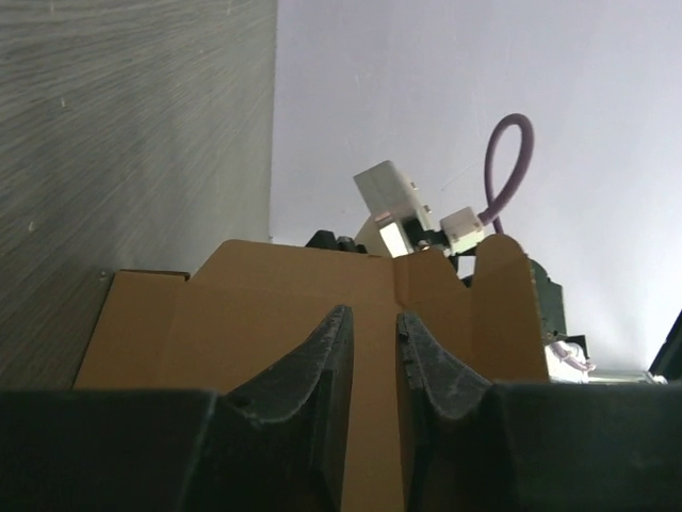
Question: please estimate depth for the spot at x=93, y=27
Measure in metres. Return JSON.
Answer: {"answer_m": 0.173}

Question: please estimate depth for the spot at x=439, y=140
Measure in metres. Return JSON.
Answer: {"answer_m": 0.777}

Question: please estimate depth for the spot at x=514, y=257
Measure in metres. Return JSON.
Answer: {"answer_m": 0.178}

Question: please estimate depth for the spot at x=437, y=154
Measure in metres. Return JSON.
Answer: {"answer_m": 0.788}

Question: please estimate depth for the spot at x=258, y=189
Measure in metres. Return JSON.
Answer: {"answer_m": 0.664}

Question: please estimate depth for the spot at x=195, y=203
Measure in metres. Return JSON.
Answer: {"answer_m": 0.333}

